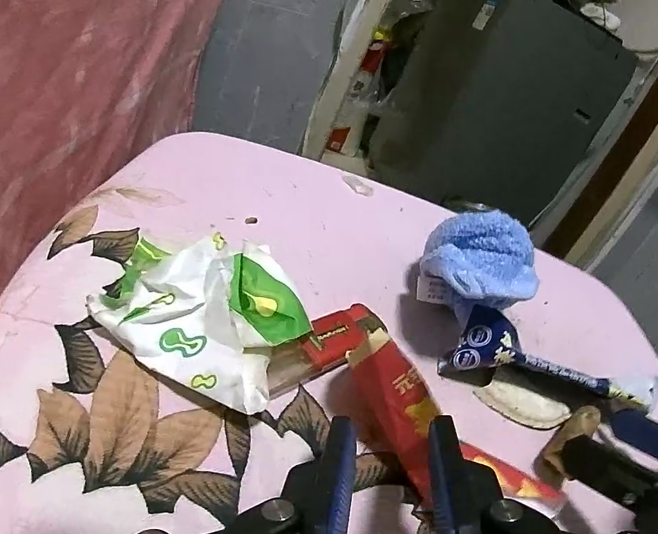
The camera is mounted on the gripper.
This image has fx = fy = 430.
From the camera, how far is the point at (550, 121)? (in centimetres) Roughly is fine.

109 centimetres.

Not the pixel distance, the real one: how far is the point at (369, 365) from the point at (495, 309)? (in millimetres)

85 millimetres.

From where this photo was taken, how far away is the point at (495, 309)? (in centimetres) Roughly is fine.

20 centimetres.

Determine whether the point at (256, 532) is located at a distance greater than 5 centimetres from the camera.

Yes.

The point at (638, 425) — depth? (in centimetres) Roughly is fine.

17 centimetres.

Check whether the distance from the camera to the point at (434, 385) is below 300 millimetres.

Yes.

